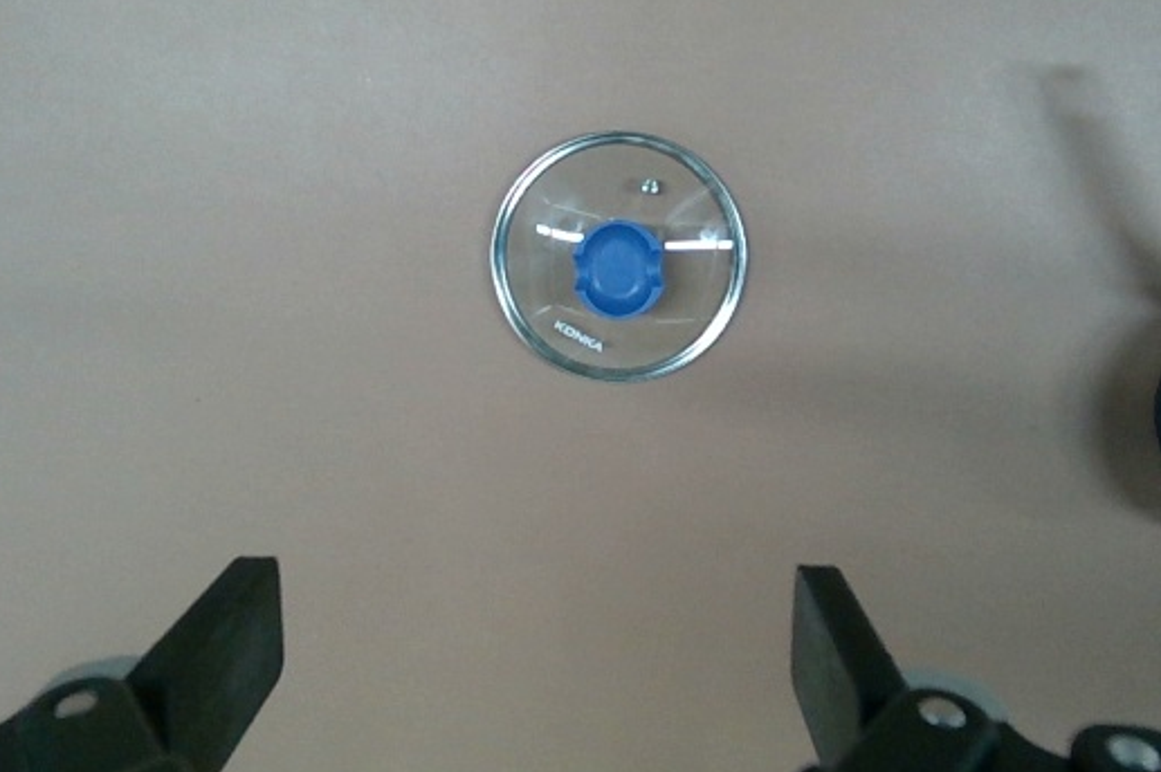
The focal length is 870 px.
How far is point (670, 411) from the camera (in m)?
0.617
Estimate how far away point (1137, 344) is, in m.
0.605
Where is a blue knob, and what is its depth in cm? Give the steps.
Position in the image: (618, 259)
Edges: (615, 220), (621, 317)
Apparent span = √((621 − 615)² + (317 − 220)²) = 97 px
Physical span ≈ 6.0 cm
Distance = focal length × physical span / apparent span = 870 × 6.0 / 97 = 53.8 cm
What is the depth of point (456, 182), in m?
0.595
